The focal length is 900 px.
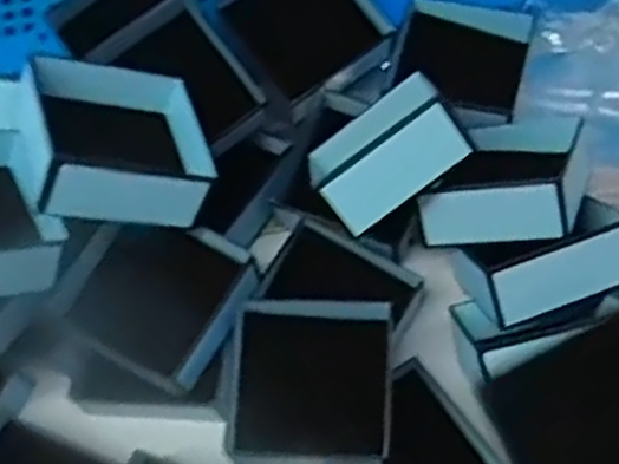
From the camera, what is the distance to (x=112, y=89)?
60.1 centimetres

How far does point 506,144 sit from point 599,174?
9.2 cm

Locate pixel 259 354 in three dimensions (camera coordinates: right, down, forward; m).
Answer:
(-0.032, 0.082, 0.594)

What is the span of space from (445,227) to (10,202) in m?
0.279

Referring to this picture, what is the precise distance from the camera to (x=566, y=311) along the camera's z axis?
55.5 centimetres

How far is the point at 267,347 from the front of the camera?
59.5cm

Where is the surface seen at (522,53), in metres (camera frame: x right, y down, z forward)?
(0.164, -0.135, 0.688)

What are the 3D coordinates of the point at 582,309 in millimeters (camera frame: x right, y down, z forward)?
(174, 50, 556)

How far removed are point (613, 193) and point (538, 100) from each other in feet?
0.319

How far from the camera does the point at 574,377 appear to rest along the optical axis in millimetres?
437

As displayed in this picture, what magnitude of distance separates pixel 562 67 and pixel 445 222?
211 millimetres

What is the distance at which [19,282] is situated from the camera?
0.535 meters

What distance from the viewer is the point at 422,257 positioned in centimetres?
64.4

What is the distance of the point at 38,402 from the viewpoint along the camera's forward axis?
0.619m

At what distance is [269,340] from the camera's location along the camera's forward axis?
59.4cm

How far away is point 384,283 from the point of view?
630 mm

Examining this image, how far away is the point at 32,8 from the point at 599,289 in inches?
19.71
